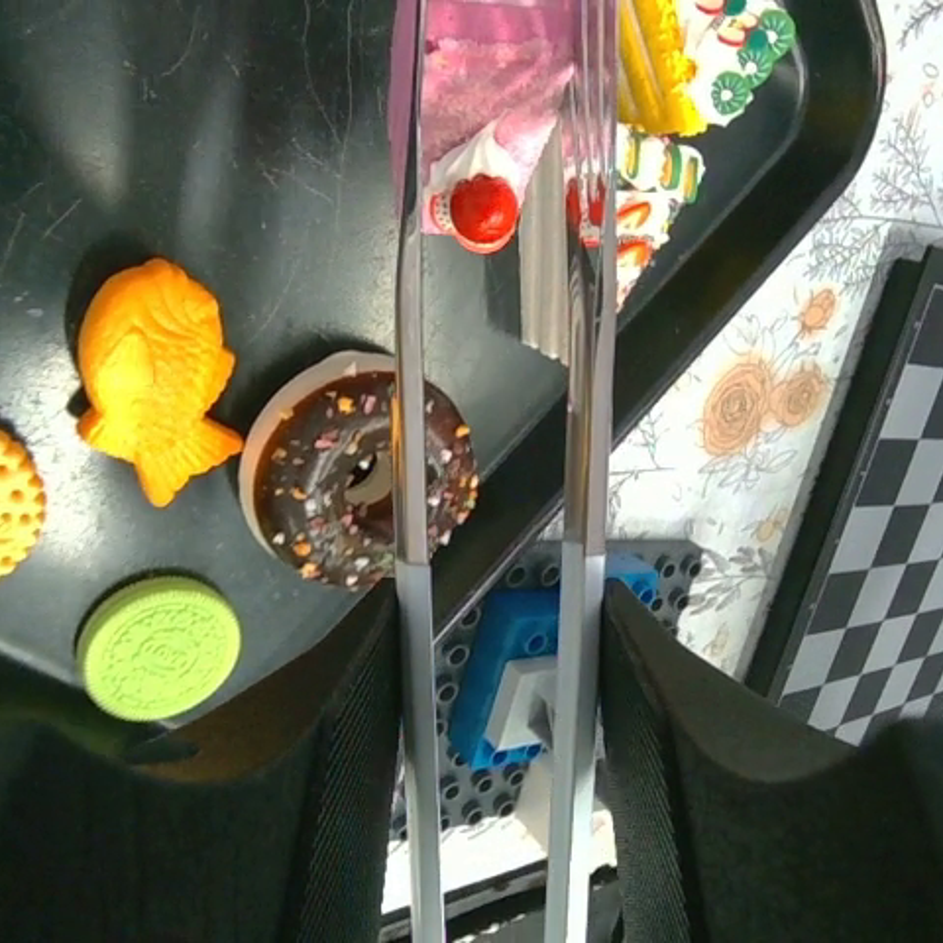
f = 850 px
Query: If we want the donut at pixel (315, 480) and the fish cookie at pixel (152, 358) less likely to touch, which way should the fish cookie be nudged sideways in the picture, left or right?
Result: left
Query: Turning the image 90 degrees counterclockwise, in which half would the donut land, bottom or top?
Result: bottom
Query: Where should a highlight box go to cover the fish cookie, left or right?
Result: left
